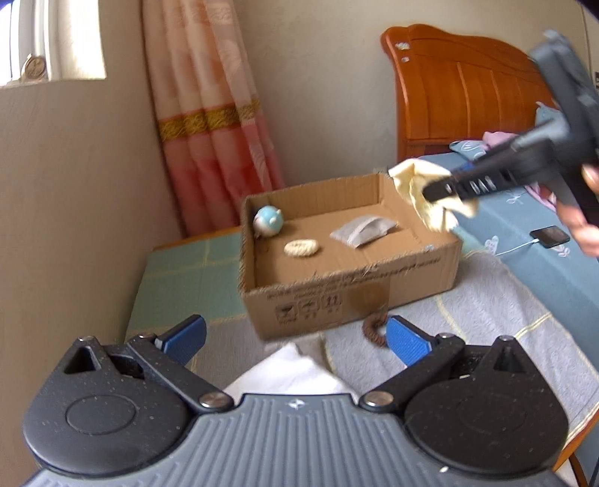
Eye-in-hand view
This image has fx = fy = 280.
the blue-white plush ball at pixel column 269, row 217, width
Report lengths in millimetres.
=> Around 48mm across.
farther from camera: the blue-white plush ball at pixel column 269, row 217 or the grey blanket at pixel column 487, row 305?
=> The farther one is the blue-white plush ball.
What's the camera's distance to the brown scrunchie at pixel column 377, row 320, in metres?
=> Roughly 0.295m from the viewpoint.
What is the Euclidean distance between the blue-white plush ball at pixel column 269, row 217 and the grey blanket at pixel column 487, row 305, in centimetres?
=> roughly 34.3cm
